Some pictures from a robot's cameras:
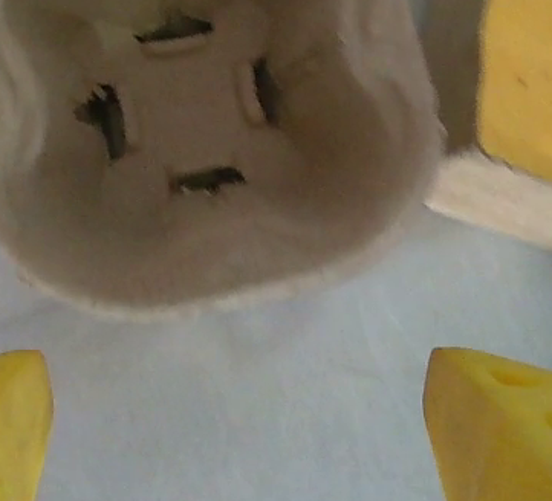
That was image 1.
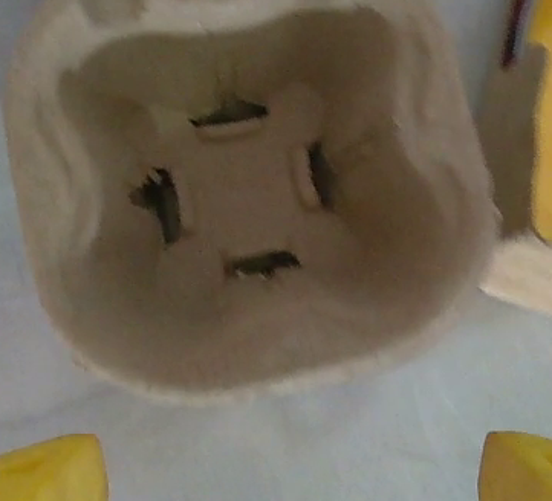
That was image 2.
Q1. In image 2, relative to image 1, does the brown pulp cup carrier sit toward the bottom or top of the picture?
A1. Bottom

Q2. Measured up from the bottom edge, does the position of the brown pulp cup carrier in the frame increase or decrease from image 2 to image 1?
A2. Increase

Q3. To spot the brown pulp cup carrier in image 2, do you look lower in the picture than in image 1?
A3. Yes

